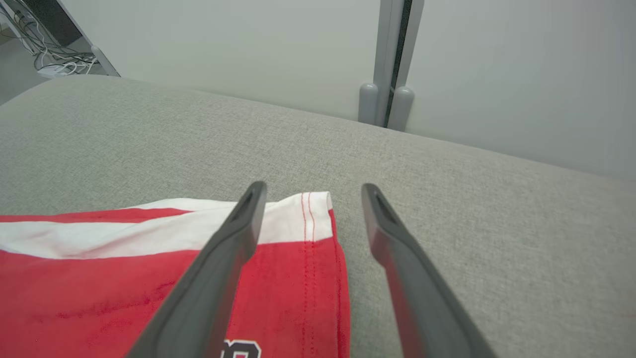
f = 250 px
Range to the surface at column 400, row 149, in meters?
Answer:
Somewhere near 0.240 meters.
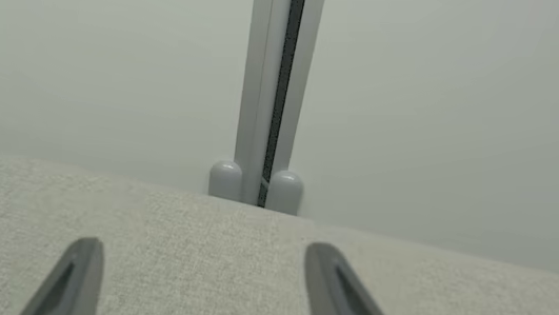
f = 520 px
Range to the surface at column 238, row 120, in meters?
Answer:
Somewhere near 0.592 meters.
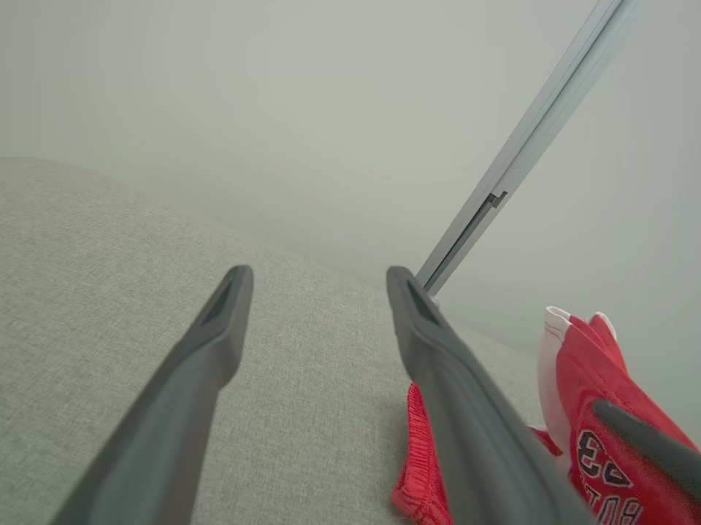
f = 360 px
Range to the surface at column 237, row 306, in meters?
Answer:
Somewhere near 0.088 meters.
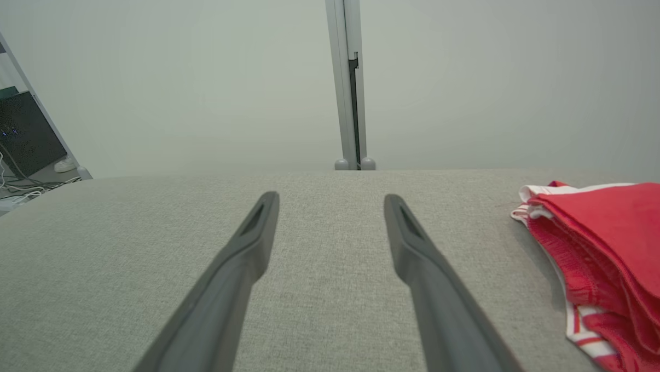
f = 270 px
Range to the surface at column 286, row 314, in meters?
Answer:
Somewhere near 0.215 meters.
